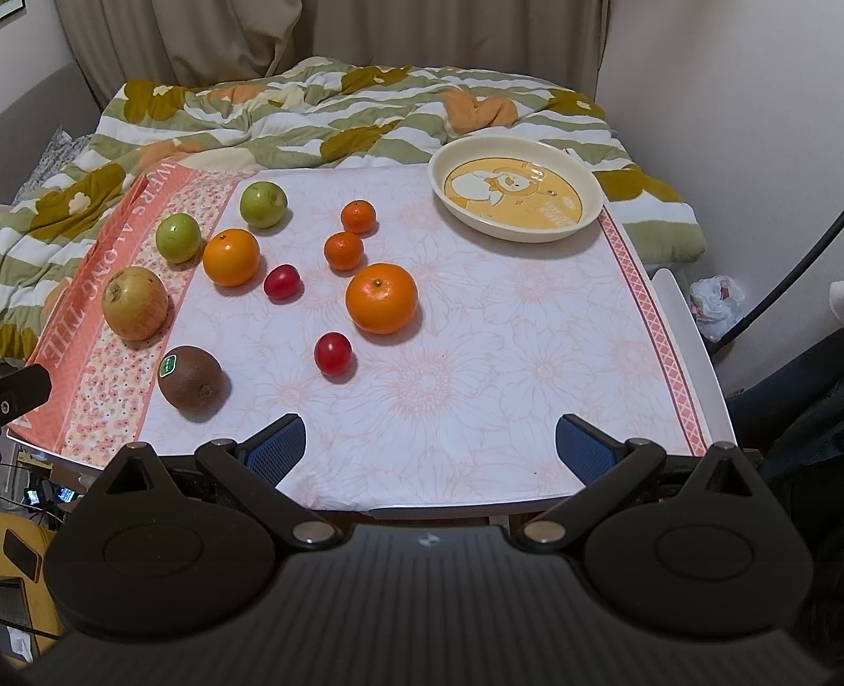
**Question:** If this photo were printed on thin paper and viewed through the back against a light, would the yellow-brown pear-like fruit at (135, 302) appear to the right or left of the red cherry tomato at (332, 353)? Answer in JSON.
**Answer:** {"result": "right"}

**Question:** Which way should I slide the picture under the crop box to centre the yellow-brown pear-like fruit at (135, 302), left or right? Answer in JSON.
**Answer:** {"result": "right"}

